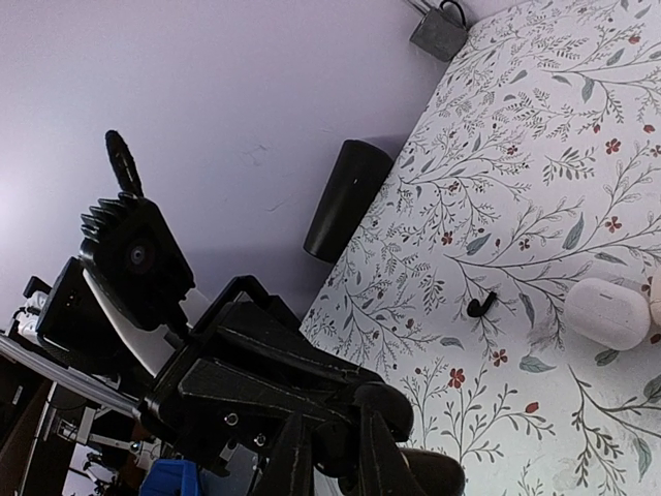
Guess how far the flowered cloth near (x=537, y=155) is from the lens. (Unit: inches) Answer in JSON. Answer: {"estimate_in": 12}
the depth at the spot at pixel (x=442, y=157)? (Unit: inches) Answer in JSON. Answer: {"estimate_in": 19}
Straight-line distance, the spot at pixel (x=101, y=225) to the spot at pixel (x=358, y=245)? (Unit: inches) Answer in JSON. Answer: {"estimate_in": 19}
The spot at pixel (x=186, y=218) is how far from the camera? (Unit: inches) Answer in JSON. Answer: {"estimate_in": 23}
Going by depth from the camera, is the spot at pixel (x=200, y=22) the nearer one relative to the spot at pixel (x=101, y=225)? Answer in JSON. Answer: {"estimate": false}
Figure out whether the spot at pixel (x=366, y=90) or the spot at pixel (x=147, y=412) is nearer the camera. Answer in JSON. Answer: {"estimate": "spot at pixel (x=147, y=412)"}
